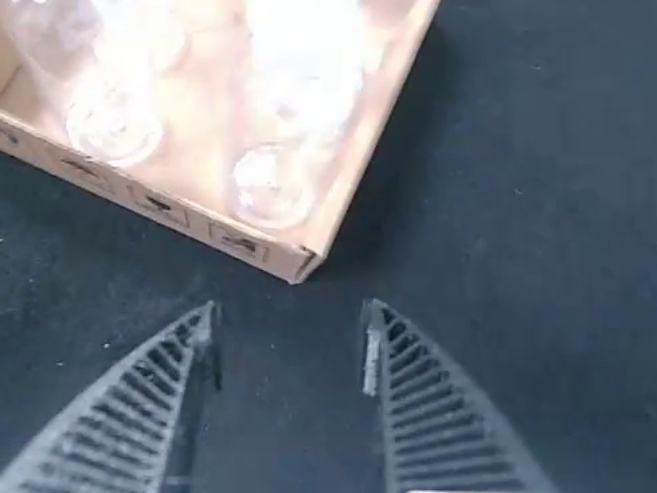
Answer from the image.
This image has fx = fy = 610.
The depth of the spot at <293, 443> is 0.231 m.
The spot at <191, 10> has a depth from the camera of 0.266 m.
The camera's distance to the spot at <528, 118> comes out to 0.279 m.
